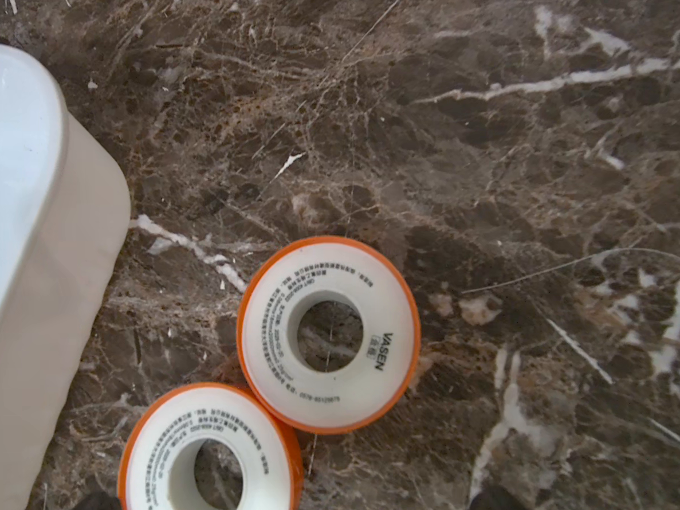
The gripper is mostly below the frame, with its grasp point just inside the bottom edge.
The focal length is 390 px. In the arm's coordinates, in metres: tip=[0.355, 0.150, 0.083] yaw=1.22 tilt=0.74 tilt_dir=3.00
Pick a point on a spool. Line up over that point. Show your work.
Spool: pixel (325, 269)
Going straight down, the gripper lands at: (328, 461)
Error right in the image ≈ 0.002 m
Error up in the image ≈ 0.072 m
Image right, in the arm's axes = (cos(yaw), sin(yaw)) = (cos(1.22), sin(1.22)) = (0.344, 0.939)
Image up, in the arm's axes = (-sin(yaw), cos(yaw)) = (-0.939, 0.344)
Move = error right × image right + error up × image up = 0.002 × (0.344, 0.939) + 0.072 × (-0.939, 0.344) = (-0.067, 0.027) m
Target = tip + move = (0.355, 0.150) + (-0.067, 0.027) = (0.288, 0.177) m
Length of the move = √((-0.067)² + 0.027²) = 0.072 m
Lined up before moving (within 0.02 m)? 0.072 ≥ 0.02, so no
